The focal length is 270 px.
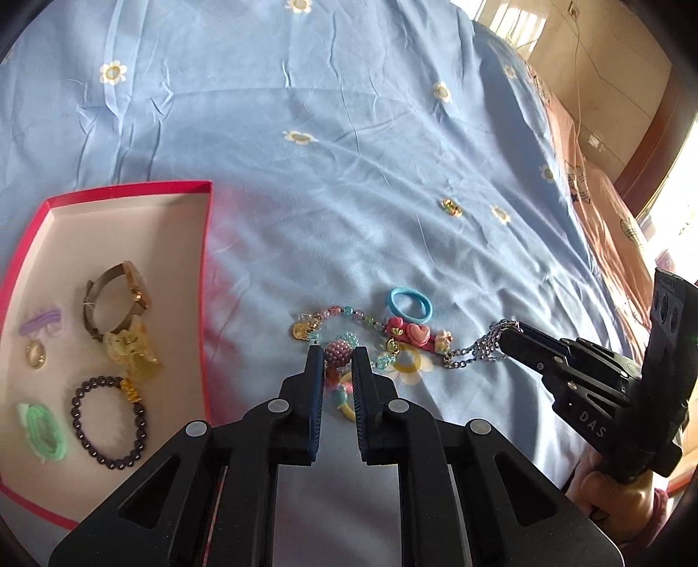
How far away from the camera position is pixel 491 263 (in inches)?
10.58

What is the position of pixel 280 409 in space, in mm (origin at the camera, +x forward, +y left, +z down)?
(77, 18, 38)

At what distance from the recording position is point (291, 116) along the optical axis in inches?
13.36

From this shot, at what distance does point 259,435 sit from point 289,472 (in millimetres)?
89

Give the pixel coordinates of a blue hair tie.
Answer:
(409, 302)

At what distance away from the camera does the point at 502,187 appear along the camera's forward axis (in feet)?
1.54

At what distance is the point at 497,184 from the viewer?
47.0 cm

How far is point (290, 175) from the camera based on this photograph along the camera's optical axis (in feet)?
0.87

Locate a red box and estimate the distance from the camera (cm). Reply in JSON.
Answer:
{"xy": [130, 189], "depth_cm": 19.0}

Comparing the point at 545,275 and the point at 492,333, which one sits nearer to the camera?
the point at 492,333

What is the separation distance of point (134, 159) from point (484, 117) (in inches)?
26.92

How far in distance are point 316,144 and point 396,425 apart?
0.34m

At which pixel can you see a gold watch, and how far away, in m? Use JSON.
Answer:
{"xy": [117, 297], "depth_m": 0.157}

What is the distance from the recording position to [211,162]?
0.841ft

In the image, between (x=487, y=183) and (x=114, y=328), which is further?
(x=487, y=183)

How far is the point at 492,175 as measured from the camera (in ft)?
1.54

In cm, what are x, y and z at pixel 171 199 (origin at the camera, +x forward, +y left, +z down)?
(21.6, 16.0, -8.4)

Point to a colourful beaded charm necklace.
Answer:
[395,332]

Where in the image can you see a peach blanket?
(611,227)

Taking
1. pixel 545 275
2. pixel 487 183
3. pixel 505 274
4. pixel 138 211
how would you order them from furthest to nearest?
pixel 487 183 > pixel 545 275 > pixel 505 274 > pixel 138 211

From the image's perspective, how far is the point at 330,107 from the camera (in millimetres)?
357

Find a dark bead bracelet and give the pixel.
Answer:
(109,421)
